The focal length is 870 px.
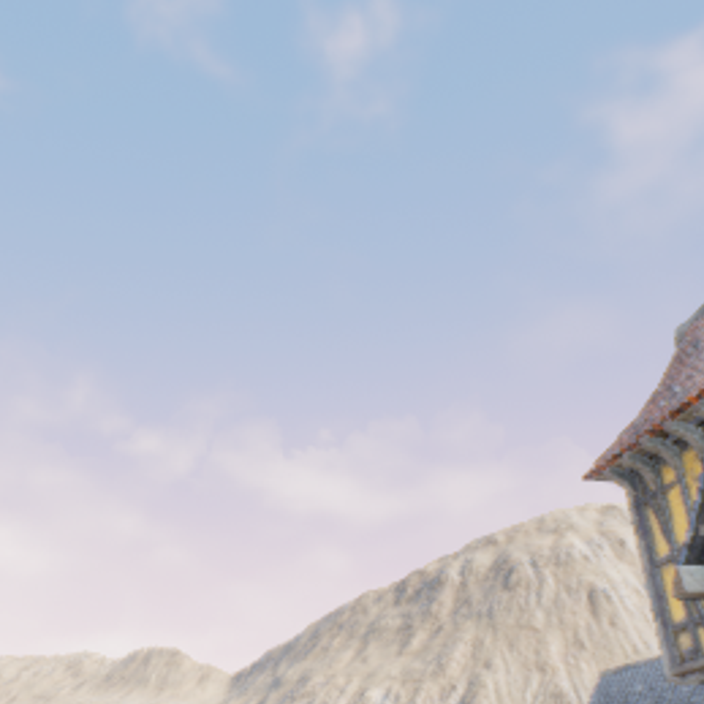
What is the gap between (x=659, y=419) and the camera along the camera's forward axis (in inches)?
480

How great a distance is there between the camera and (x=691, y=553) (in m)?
8.31

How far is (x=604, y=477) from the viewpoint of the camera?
44.3 ft

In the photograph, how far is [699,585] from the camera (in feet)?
27.1

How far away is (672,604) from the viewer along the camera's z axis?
12.1 metres

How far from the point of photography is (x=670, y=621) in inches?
474

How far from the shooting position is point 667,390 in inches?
542
